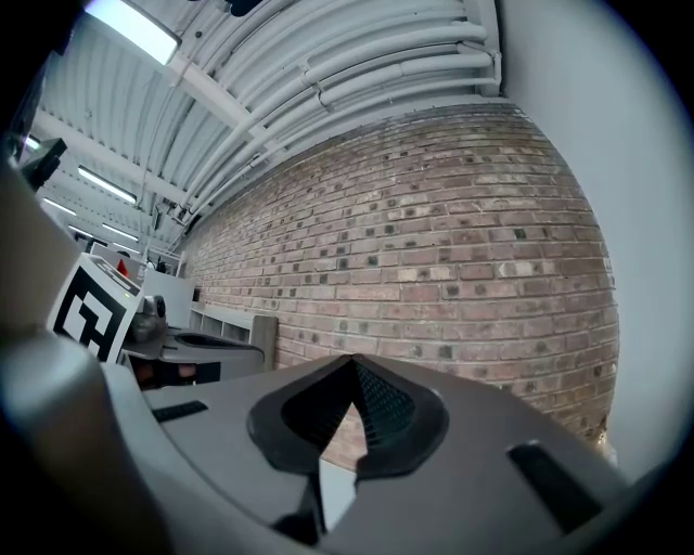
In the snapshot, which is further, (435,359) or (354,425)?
(354,425)

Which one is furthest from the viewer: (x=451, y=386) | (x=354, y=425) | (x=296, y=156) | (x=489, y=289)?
(x=296, y=156)

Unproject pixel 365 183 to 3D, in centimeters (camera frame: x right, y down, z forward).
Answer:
(6.3, -42.1, 68.1)

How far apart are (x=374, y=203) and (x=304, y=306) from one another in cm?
50.9

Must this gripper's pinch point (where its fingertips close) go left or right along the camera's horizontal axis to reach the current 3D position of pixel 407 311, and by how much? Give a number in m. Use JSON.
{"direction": "right", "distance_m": 0.175}

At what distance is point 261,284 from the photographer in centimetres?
81.2

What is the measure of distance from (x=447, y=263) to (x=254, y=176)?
1.760 m

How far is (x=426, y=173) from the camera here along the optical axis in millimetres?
564

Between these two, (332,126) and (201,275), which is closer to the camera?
(332,126)

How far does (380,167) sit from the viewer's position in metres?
0.673

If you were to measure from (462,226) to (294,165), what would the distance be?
1156 millimetres

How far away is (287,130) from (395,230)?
108.5cm

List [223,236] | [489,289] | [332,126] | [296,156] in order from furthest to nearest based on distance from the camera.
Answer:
[223,236], [296,156], [332,126], [489,289]

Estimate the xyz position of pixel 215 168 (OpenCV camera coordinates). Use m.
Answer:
(-1.266, -1.006, 1.092)

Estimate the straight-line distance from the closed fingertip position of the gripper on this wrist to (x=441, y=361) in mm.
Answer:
435

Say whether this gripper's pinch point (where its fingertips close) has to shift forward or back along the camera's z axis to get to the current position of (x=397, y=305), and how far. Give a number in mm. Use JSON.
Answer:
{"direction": "forward", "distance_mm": 391}

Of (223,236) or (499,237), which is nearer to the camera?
(499,237)

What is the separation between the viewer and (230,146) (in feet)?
2.951

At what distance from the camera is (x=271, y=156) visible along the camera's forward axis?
111.2cm

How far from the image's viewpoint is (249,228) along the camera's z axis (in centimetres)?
104.2

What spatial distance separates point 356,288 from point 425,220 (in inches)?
13.38

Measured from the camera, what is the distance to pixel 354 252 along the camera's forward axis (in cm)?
61.3

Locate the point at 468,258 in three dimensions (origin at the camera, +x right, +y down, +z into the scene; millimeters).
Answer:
(355, -56, 435)

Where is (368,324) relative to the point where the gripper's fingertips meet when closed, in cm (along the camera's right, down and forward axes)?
(6.0, 10.3, 41.5)

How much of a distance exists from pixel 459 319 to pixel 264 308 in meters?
0.823

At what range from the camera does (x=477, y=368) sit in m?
0.353

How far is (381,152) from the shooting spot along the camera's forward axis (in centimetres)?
69.9
